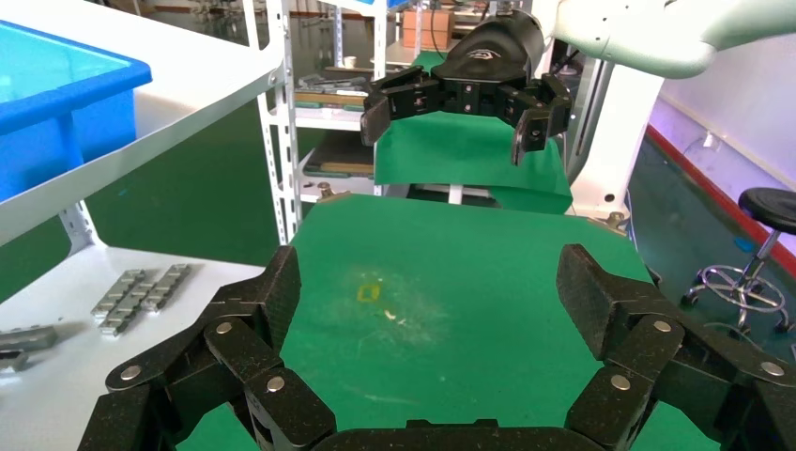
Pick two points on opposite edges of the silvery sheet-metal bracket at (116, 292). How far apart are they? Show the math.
Real size ≈ 11.0 cm
Edge pixels: (94, 316), (139, 270)
Size in pixels = √((139 - 94)² + (316 - 270)²) = 64 px
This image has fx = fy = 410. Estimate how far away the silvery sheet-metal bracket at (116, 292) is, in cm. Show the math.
Depth = focal length · real size / size in pixels = 410 · 11.0 / 64 = 70.5 cm
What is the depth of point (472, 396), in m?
0.461
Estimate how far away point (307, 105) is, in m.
1.680
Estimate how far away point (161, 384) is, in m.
0.092
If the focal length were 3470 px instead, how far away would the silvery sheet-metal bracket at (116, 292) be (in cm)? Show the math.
Depth = focal length · real size / size in pixels = 3470 · 11.0 / 64 = 596.4 cm
